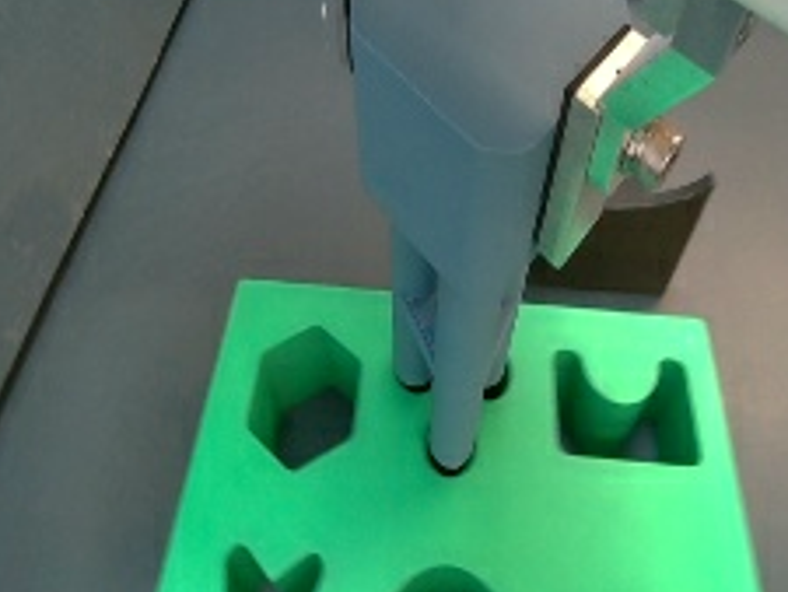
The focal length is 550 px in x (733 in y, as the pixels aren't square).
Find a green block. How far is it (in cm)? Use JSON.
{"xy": [562, 534], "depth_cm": 21.8}
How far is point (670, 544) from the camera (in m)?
0.215
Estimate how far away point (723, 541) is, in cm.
21.6
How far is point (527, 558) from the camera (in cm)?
21.3
